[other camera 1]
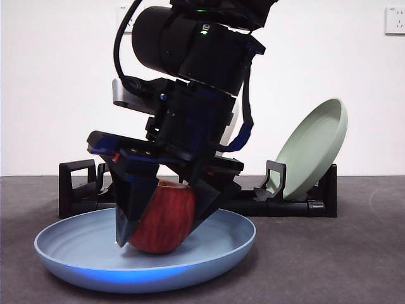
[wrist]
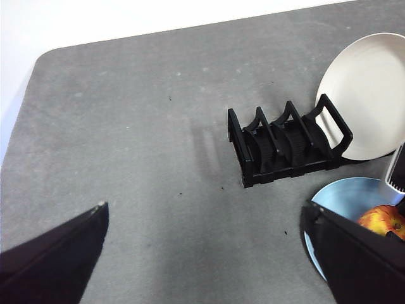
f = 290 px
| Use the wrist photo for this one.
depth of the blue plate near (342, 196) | 46.5 cm. |
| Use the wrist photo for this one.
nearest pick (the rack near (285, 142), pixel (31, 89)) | The rack near (285, 142). |
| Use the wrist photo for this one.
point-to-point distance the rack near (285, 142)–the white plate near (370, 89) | 16.2 cm. |
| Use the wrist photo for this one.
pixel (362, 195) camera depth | 46.5 cm. |
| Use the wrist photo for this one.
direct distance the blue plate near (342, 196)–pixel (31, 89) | 72.8 cm. |
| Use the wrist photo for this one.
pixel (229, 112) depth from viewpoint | 50.4 cm. |
